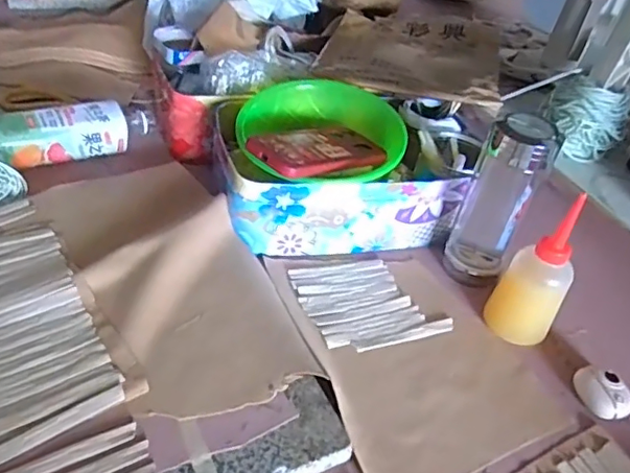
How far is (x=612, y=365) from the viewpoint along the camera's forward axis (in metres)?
0.636

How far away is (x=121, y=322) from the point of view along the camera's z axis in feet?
1.671

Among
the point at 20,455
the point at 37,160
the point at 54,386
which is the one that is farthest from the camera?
the point at 37,160

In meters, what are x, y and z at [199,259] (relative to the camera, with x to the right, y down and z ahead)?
(-0.118, 0.023, 0.584)

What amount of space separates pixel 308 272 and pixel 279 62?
324mm

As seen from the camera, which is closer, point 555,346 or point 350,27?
point 555,346

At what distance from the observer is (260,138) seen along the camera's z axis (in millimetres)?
625

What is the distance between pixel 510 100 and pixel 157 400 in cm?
58.1

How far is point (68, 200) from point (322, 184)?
284 mm

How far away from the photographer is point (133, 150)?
0.758m

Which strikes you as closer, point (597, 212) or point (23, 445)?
point (23, 445)

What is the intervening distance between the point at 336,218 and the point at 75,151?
0.339m

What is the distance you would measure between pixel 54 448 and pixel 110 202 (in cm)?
30.3

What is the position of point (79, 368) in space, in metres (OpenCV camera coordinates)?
(-0.194, 0.108, 0.471)

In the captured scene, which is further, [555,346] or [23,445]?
[555,346]

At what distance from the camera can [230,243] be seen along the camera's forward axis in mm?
622

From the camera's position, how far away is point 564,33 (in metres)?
0.919

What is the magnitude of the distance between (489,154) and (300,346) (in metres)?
0.271

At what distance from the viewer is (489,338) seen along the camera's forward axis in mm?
602

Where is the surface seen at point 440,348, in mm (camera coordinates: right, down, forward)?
(126, 113, 590)

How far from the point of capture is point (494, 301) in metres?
0.609

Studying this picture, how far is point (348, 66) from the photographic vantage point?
2.544 ft

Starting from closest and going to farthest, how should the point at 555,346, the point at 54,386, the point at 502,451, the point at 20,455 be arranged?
the point at 20,455, the point at 54,386, the point at 502,451, the point at 555,346
